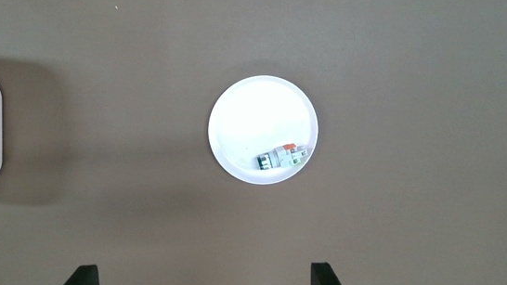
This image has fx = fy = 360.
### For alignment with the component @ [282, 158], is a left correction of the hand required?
no

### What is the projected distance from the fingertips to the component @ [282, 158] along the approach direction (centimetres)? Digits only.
43.6

